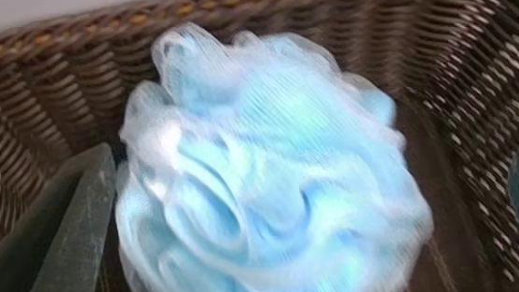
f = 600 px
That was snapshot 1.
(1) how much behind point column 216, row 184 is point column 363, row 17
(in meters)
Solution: About 0.076 metres
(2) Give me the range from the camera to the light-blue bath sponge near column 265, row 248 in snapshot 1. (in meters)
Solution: About 0.214 metres
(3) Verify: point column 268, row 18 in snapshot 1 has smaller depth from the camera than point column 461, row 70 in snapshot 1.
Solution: Yes
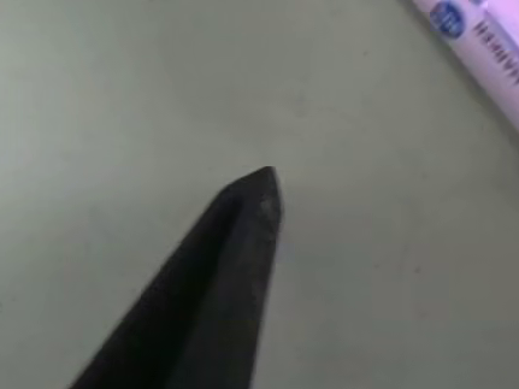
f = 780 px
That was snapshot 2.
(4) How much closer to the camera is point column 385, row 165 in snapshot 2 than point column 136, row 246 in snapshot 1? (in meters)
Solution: 0.087 metres
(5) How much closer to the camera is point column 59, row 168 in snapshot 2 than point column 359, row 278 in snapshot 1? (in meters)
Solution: 0.084 metres
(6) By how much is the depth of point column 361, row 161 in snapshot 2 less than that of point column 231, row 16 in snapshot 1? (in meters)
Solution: 0.120 metres
